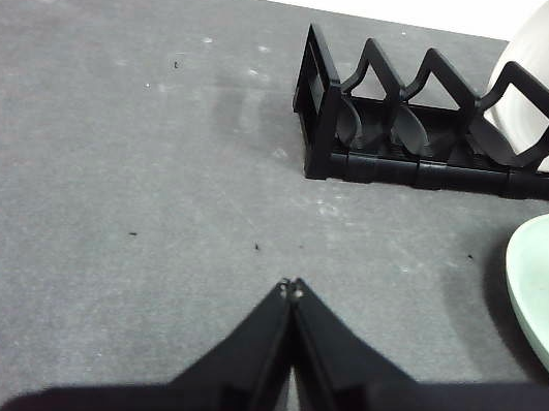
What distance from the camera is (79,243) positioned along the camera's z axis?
266mm

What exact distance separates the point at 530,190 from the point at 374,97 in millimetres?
186

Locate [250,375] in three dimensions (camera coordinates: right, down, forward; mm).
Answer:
(-4, 29, 82)

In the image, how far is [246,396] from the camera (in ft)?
0.237

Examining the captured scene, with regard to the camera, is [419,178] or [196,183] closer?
[196,183]

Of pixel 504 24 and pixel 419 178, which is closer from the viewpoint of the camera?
pixel 419 178

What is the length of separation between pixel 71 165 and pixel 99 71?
144 mm

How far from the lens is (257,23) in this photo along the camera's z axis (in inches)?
23.64

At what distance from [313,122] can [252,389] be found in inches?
11.93

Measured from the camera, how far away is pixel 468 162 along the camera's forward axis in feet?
1.282

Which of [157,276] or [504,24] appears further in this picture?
[504,24]

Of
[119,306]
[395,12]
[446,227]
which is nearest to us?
[119,306]

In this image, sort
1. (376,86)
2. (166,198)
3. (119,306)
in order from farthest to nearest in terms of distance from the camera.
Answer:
1. (376,86)
2. (166,198)
3. (119,306)

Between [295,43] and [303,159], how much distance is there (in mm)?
253

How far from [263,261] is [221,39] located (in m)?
0.345

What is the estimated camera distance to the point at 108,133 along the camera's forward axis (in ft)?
1.151

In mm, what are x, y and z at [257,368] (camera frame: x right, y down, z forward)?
(-3, 29, 84)

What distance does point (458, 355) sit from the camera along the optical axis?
0.249m

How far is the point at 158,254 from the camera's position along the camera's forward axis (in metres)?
0.269

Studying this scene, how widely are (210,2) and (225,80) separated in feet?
0.758

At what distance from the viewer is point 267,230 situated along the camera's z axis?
300mm

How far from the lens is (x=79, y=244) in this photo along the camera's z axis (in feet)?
0.870

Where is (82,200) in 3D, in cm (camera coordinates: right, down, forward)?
(-11.7, -0.3, 29.2)
